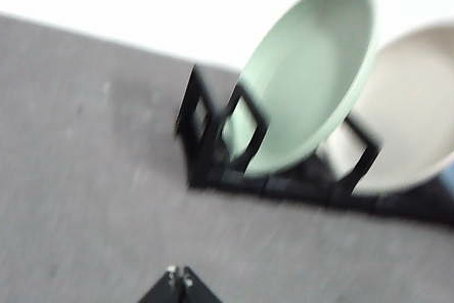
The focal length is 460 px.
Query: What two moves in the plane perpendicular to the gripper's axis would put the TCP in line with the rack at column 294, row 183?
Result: 11.4 cm right and 8.4 cm down
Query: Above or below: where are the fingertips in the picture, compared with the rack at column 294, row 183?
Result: below
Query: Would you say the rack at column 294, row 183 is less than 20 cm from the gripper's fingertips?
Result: nope
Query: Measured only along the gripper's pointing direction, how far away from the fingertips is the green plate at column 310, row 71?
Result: 36.8 cm
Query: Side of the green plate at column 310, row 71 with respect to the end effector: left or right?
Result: right
